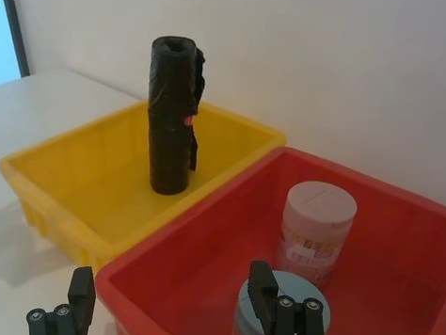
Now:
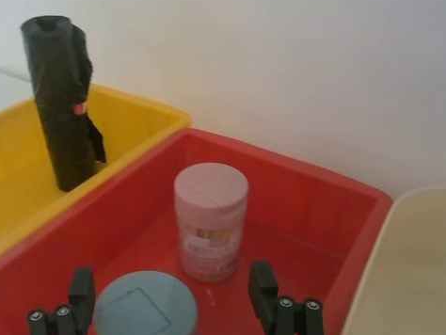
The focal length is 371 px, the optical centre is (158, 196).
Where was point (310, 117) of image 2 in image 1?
[400, 146]
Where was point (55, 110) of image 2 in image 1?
[168, 120]
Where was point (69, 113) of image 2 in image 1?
[178, 123]
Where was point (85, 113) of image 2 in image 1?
[191, 125]
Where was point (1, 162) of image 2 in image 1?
[101, 161]
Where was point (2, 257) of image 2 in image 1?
[139, 246]
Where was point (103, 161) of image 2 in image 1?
[193, 169]
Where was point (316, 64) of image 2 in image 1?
[414, 98]
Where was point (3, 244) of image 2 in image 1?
[137, 235]
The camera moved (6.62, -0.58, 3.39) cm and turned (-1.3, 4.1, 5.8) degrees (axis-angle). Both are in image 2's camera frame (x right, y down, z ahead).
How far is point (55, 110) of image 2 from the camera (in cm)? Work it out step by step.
Match in image 1: (168, 120)
Lens distortion: small
Corrected for the turn = (168, 120) rotated by (1.3, -4.1, -5.8) degrees = (133, 112)
Parallax in x = 133 - 55 = 78 px
Pixels from centre = 133 - 158 = -25 px
Depth = (focal length * move right - pixels from centre * move ahead) / parallax = (371 * 6.62 - (-25) * 3.39) / 78 = (2456.02 - (-84.75)) / 78 = 2540.77 / 78 = 32.6 cm
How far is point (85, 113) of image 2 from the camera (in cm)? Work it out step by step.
Match in image 1: (191, 125)
Lens distortion: small
Corrected for the turn = (191, 125) rotated by (1.3, -4.1, -5.8) degrees = (157, 115)
Parallax in x = 157 - 85 = 72 px
Pixels from centre = 157 - 158 = -1 px
Depth = (focal length * move right - pixels from centre * move ahead) / parallax = (371 * 6.62 - (-1) * 3.39) / 72 = (2456.02 - (-3.39)) / 72 = 2459.41 / 72 = 34.2 cm
